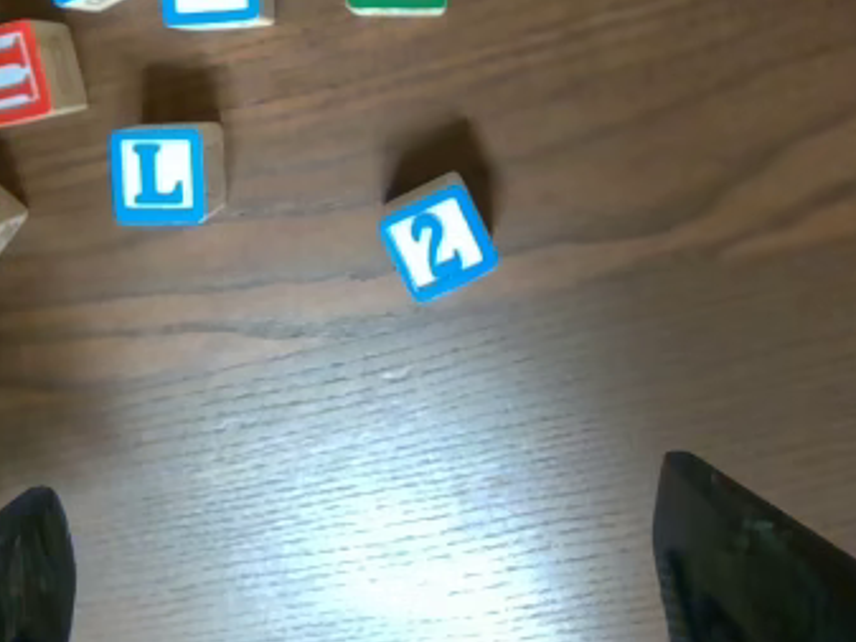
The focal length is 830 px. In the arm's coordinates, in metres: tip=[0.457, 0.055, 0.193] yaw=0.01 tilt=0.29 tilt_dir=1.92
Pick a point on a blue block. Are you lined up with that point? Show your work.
Blue block: pixel (433, 229)
Going straight down, the gripper lands at: (392, 267)
Error right in the picture ≈ 0.012 m
Error up in the picture ≈ 0.013 m
Picture right, in the arm's axes = (cos(yaw), sin(yaw)) = (cos(0.01), sin(0.01)) = (1.000, 0.010)
Picture up, in the arm's axes = (-sin(yaw), cos(yaw)) = (-0.010, 1.000)
Move = error right · picture right + error up · picture up = 0.012 · (1.000, 0.010) + 0.013 · (-0.010, 1.000) = (0.012, 0.013) m
New position = tip + move = (0.457, 0.055) + (0.012, 0.013) = (0.469, 0.068) m
Distance to move = √(0.012² + 0.013²) = 0.018 m
Lined up (within 0.02 m)? 0.018 < 0.02, so yes
